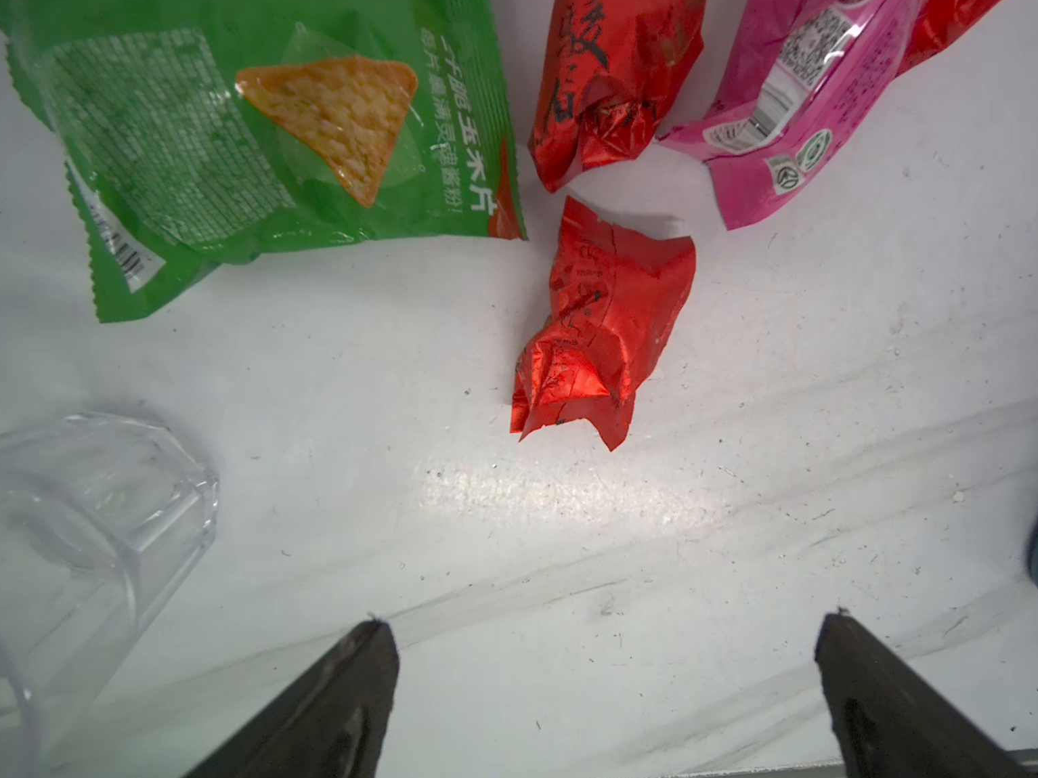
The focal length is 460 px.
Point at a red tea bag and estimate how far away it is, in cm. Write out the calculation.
Pixel: (621, 276)
Opposite edges: (575, 419), (632, 231)
Apparent size = sqrt((632 - 575)^2 + (419 - 231)^2) = 196 px
Physical size: about 7.4 cm
Distance from the camera = focal length * physical size / apparent size = 460 * 7.4 / 196 = 17.4 cm
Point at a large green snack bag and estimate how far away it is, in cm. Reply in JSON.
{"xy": [378, 152], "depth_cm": 13.5}
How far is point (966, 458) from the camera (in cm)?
25.9
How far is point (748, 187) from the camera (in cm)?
17.5
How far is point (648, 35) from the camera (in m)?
0.13
